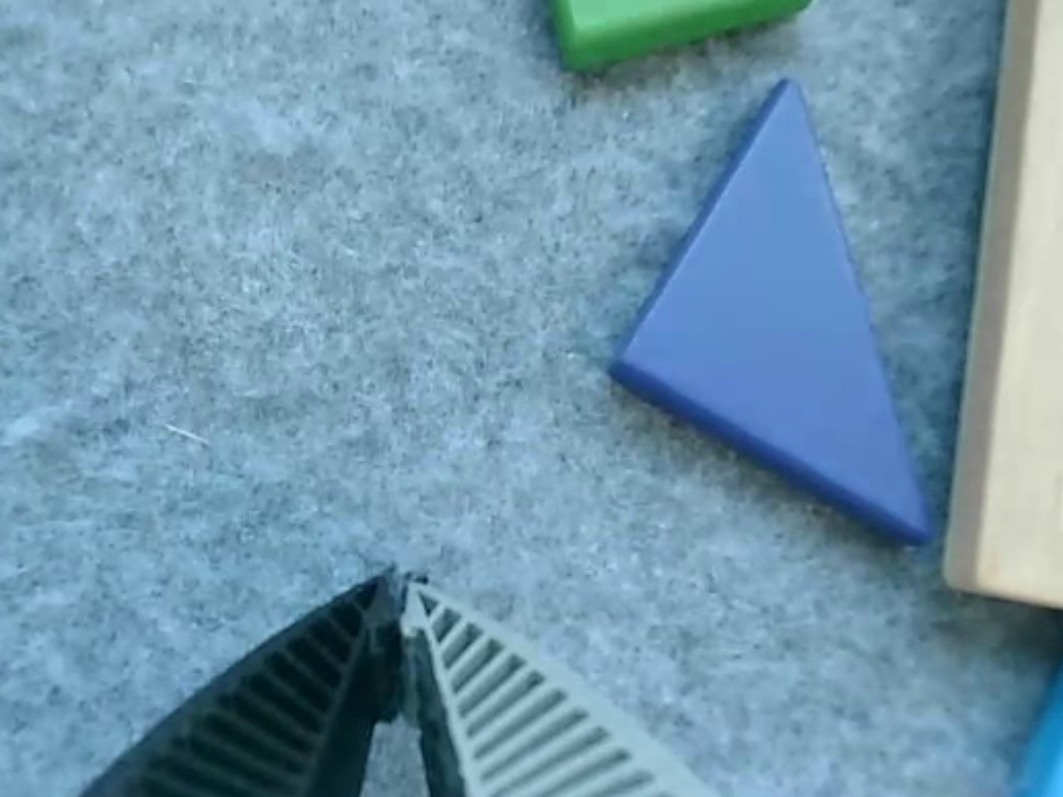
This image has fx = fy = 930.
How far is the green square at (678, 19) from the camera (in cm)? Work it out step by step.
Actual size ≈ 3.2 cm
Opposite edges: (553, 19), (783, 19)
Size in the image = 783 − 553 = 230 px
Distance from the camera = focal length × actual size ÷ size in the image = 930 × 3.2 ÷ 230 = 12.9 cm
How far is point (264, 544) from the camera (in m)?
0.132
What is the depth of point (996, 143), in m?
0.122
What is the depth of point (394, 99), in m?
0.135
